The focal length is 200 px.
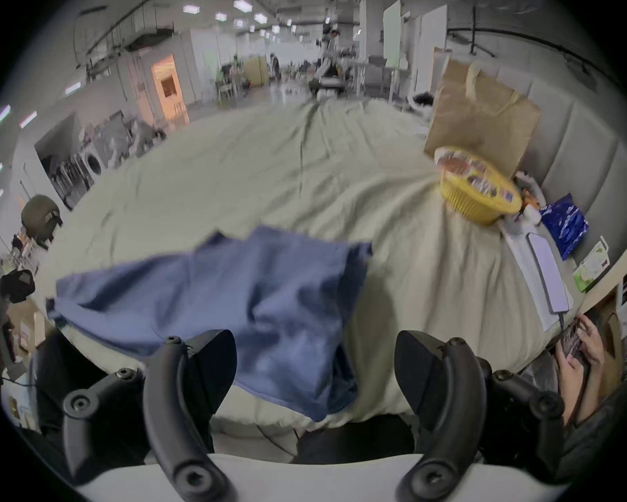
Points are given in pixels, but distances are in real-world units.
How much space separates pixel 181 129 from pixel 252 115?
20.15 inches

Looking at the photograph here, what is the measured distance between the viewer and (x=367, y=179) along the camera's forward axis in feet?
1.06

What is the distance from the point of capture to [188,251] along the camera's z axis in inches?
9.72

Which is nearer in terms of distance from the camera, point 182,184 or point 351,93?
point 182,184

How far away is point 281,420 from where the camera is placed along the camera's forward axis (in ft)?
0.43

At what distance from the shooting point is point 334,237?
24.8 centimetres

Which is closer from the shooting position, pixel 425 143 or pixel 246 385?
pixel 246 385

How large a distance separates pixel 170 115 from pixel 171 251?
7.76 metres

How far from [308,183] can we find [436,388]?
321 mm

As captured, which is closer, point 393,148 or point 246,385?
point 246,385

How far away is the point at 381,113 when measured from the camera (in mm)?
603

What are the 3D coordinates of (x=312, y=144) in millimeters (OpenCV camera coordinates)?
(-3, -250, 420)

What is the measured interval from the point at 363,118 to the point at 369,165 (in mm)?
353

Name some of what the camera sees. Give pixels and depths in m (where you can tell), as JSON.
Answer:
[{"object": "brown paper bag", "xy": [480, 116]}, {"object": "yellow basket", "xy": [478, 197], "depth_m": 0.214}]

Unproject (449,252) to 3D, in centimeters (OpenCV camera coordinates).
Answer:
(18.3, 0.2, 22.4)

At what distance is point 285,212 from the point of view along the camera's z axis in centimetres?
28.2

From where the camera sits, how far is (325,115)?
57.7 cm

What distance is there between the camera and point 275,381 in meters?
0.15
